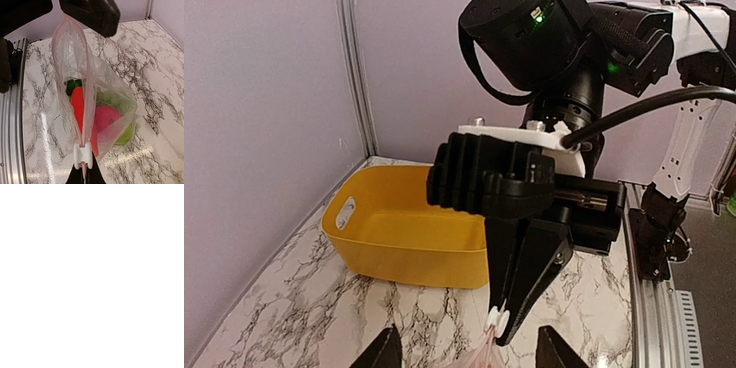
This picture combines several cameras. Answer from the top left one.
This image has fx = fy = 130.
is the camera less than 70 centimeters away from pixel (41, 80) Yes.
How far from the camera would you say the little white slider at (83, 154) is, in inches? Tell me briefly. In this image, the depth of the little white slider at (83, 154) is roughly 3.2 inches.
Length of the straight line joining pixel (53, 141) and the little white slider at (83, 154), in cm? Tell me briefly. Between pixel (53, 141) and the little white slider at (83, 154), the distance is 29.5 centimeters.
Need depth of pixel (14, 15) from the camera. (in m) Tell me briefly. The camera sees pixel (14, 15) at a depth of 0.081 meters.
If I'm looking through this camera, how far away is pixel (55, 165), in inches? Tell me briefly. From the viewpoint of this photo, pixel (55, 165) is 12.1 inches away.
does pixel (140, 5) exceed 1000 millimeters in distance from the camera No.
